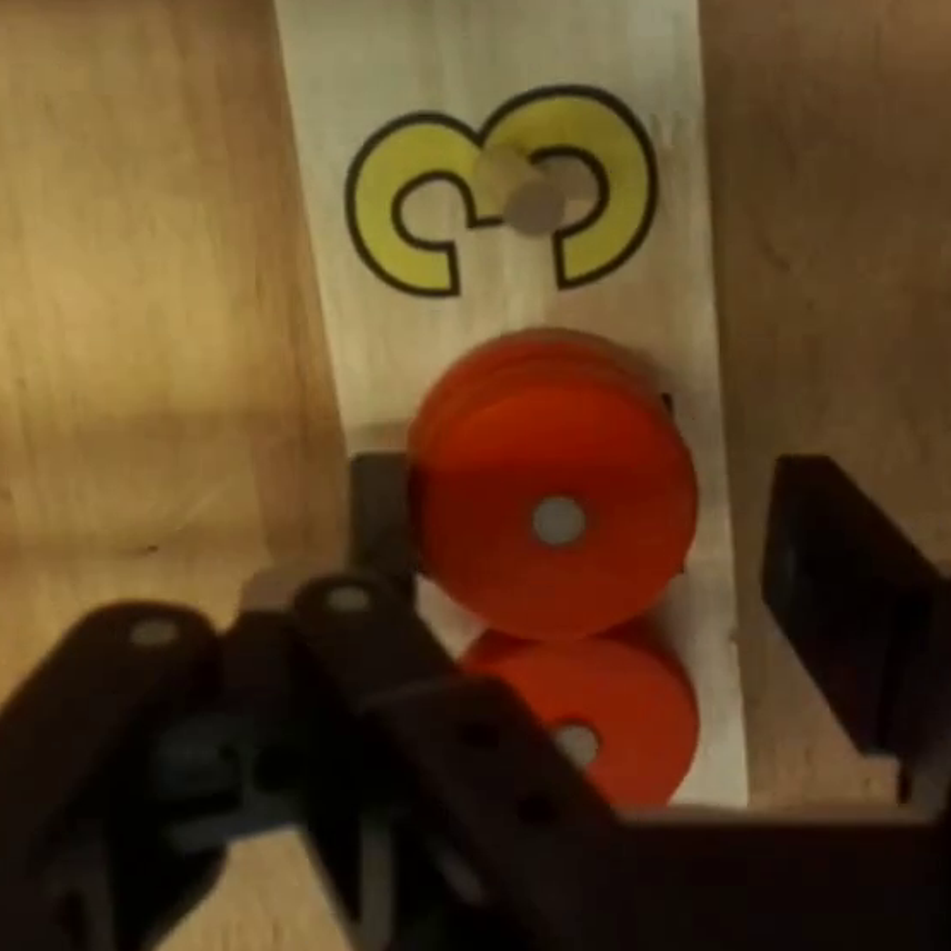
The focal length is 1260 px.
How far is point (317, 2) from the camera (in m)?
0.171
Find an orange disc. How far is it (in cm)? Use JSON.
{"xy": [549, 460], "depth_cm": 16.0}
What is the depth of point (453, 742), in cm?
9.4
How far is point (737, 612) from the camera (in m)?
0.201
